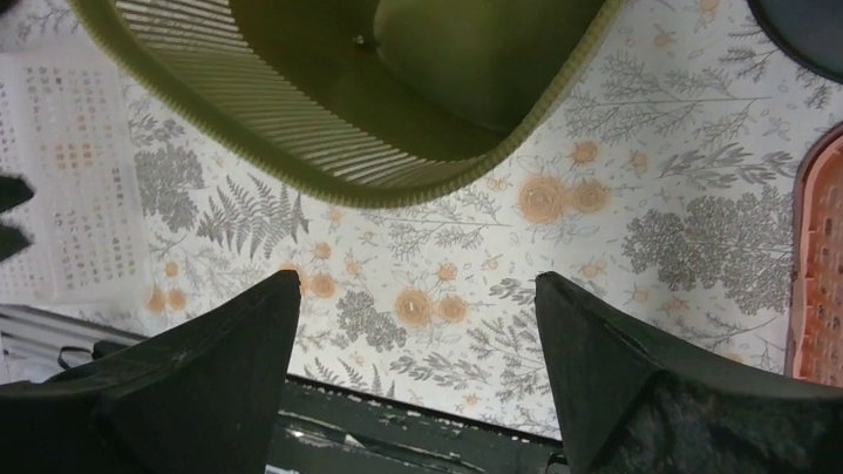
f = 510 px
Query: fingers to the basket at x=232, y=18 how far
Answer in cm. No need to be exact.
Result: Something like 23cm.
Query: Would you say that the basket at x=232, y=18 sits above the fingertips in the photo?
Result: Yes.
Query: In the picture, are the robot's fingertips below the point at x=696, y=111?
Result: Yes.
